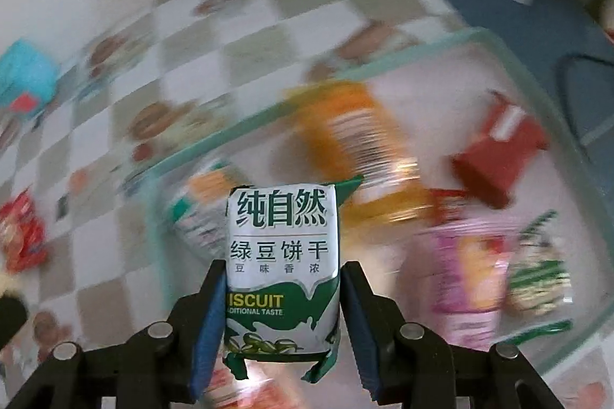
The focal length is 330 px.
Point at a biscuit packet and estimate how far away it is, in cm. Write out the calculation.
Location: (283, 265)
Endpoints: (226, 281), (339, 284)
Span in pixels = sqrt((339 - 226)^2 + (284 - 281)^2) = 113 px
Real span ≈ 3.8 cm
Distance from the camera = focal length * real span / span in pixels = 330 * 3.8 / 113 = 11.1 cm
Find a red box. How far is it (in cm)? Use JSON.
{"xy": [500, 153], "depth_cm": 17.1}
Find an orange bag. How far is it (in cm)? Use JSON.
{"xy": [346, 126], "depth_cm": 17.6}
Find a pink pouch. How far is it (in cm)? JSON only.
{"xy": [468, 270], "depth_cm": 13.8}
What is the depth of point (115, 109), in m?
0.310
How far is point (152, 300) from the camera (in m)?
0.227
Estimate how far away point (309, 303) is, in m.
0.101
